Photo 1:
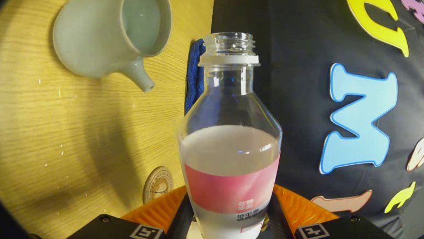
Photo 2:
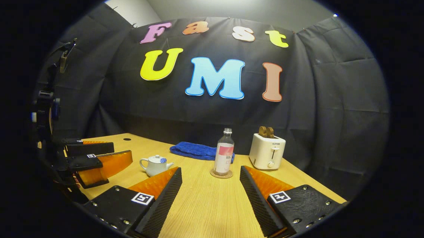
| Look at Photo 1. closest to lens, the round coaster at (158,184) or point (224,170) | Point (224,170) |
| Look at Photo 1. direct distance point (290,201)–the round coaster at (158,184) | 199 millimeters |
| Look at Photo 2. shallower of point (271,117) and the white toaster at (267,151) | The white toaster at (267,151) |
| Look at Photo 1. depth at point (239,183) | 70 millimeters |
